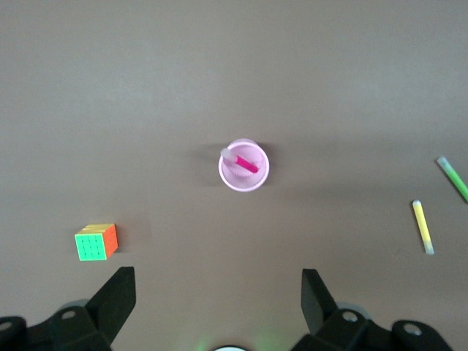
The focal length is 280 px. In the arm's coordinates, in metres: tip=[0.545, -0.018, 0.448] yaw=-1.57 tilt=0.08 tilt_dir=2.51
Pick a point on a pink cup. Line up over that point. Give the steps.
Pink cup: at (238, 178)
Where the gripper would land: (240, 179)
Error right in the image ≈ -0.005 m
Error up in the image ≈ 0.000 m
Image right, in the arm's axes = (cos(yaw), sin(yaw)) = (cos(-1.57), sin(-1.57)) = (0.001, -1.000)
Image up, in the arm's axes = (-sin(yaw), cos(yaw)) = (1.000, 0.001)
Move = error right × image right + error up × image up = -0.005 × (0.001, -1.000) + 0.000 × (1.000, 0.001) = (0.000, 0.005) m
New position = tip + move = (0.545, -0.018) + (0.000, 0.005) = (0.545, -0.013) m
Length of the move = √(0.000² + 0.005²) = 0.005 m
Already lined up (within 0.02 m)? 0.005 < 0.02, so yes
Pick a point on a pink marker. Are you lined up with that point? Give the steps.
Pink marker: at (227, 153)
Where the gripper would land: (240, 179)
Error right in the image ≈ -0.020 m
Error up in the image ≈ 0.057 m
Image right, in the arm's axes = (cos(yaw), sin(yaw)) = (cos(-1.57), sin(-1.57)) = (0.001, -1.000)
Image up, in the arm's axes = (-sin(yaw), cos(yaw)) = (1.000, 0.001)
Move = error right × image right + error up × image up = -0.020 × (0.001, -1.000) + 0.057 × (1.000, 0.001) = (0.057, 0.020) m
New position = tip + move = (0.545, -0.018) + (0.057, 0.020) = (0.602, 0.002) m
Length of the move = √(0.057² + 0.020²) = 0.060 m
Lined up (within 0.02 m)? 0.060 ≥ 0.02, so no
